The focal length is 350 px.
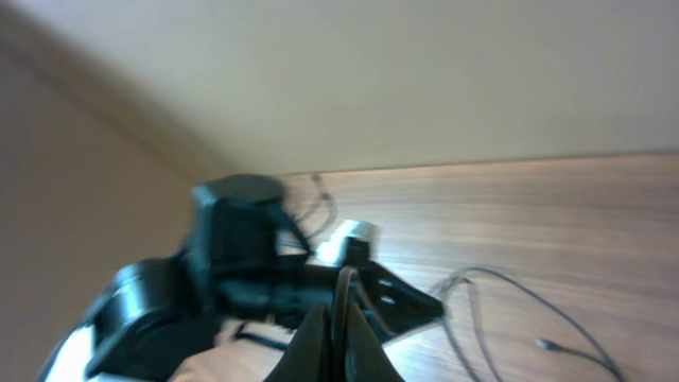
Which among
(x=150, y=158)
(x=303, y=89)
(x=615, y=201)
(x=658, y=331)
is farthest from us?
(x=150, y=158)

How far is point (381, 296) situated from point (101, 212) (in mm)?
844

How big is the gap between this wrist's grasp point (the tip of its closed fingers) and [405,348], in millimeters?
560

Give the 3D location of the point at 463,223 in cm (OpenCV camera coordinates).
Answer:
(24.3, 6.4, 65.7)

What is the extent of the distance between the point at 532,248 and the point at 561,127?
0.207 meters

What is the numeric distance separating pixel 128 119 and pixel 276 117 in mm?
423

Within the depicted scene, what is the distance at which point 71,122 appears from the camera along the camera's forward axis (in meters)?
0.813

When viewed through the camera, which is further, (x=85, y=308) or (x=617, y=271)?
(x=85, y=308)

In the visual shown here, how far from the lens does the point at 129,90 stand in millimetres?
916

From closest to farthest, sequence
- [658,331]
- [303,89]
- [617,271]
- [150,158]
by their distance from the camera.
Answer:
1. [658,331]
2. [617,271]
3. [303,89]
4. [150,158]

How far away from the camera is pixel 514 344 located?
0.508 m

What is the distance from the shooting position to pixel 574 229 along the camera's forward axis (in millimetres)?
547

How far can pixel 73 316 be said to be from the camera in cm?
80.1

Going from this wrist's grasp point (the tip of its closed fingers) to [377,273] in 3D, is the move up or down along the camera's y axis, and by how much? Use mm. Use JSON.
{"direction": "down", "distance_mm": 38}

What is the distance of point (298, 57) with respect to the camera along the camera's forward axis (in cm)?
62.7

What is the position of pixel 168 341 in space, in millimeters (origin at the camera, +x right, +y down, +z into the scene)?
(-116, 104, 235)

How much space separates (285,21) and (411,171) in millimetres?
419

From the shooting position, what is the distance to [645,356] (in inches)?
16.84

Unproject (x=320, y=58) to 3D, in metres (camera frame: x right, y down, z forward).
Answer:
(-0.027, -0.234, 0.612)

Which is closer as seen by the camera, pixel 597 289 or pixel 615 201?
pixel 597 289

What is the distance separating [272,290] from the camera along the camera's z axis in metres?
0.268

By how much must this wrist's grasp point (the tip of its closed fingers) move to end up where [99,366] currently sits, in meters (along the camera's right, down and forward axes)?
(-0.151, 0.078, 0.123)

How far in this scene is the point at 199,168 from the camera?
3.491 feet

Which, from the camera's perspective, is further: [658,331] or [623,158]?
[623,158]

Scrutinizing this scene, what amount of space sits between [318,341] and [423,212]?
67.6 cm

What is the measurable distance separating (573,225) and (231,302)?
0.548 m

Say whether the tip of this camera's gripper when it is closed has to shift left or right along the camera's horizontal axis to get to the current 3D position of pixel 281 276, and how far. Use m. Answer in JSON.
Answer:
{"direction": "left", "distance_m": 0.043}
